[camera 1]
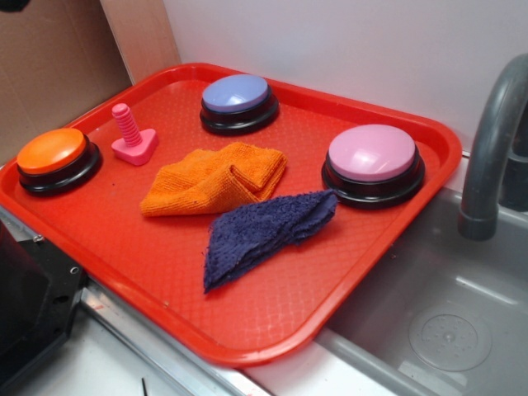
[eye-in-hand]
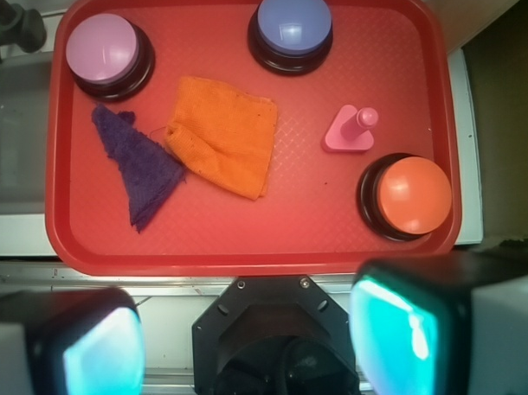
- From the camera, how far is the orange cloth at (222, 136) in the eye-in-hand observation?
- The orange cloth at (222, 136) in the eye-in-hand observation appears at a camera distance of 27.1 cm.
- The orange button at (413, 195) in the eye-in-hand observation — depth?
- The distance from the camera to the orange button at (413, 195) in the eye-in-hand observation is 26.0 cm.
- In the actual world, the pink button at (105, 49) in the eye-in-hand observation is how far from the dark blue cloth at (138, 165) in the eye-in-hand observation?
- The segment joining the pink button at (105, 49) in the eye-in-hand observation and the dark blue cloth at (138, 165) in the eye-in-hand observation has a length of 11.4 cm.
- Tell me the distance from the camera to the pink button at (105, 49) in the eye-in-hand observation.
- The pink button at (105, 49) in the eye-in-hand observation is at a depth of 25.6 cm.
